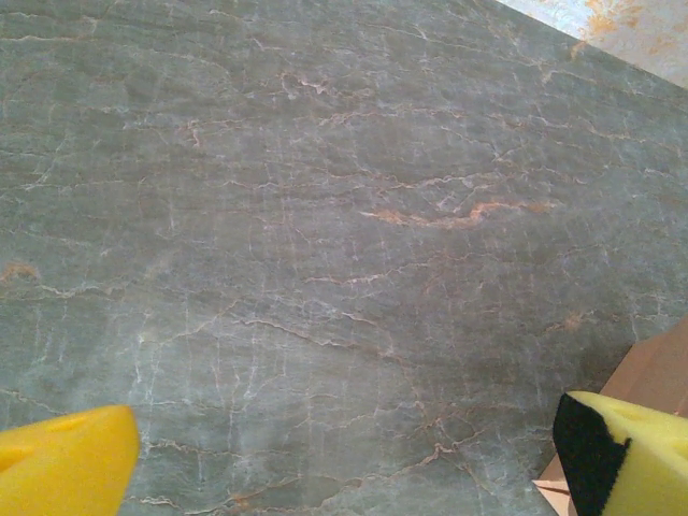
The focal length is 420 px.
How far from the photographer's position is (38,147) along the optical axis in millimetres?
269

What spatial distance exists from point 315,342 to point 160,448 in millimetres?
105

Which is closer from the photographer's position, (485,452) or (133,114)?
(485,452)

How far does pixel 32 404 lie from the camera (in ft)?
0.72

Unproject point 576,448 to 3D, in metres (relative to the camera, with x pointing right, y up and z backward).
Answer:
(0.049, -0.039, -0.087)

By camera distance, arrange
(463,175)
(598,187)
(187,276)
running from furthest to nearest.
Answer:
(598,187) → (463,175) → (187,276)

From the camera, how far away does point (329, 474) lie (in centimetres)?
24.5

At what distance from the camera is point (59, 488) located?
7.1cm

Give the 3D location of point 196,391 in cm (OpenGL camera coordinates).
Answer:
(-8.2, -7.7, -24.3)

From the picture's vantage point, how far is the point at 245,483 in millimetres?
233

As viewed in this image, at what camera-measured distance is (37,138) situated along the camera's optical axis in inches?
10.68

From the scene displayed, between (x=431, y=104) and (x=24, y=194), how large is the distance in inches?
12.40

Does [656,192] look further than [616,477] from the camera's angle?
Yes

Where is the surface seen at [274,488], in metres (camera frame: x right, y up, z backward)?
(-0.036, -0.129, -0.235)

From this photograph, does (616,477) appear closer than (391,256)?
Yes

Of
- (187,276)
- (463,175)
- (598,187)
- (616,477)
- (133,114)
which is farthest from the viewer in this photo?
(598,187)

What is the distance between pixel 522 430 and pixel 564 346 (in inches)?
2.99

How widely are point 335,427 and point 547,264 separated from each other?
0.22 meters

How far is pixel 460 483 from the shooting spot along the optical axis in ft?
0.86

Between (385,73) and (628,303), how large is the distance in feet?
0.94

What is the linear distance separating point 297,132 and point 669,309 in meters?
0.35

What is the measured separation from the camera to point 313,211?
0.30m

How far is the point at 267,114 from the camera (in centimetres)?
32.5
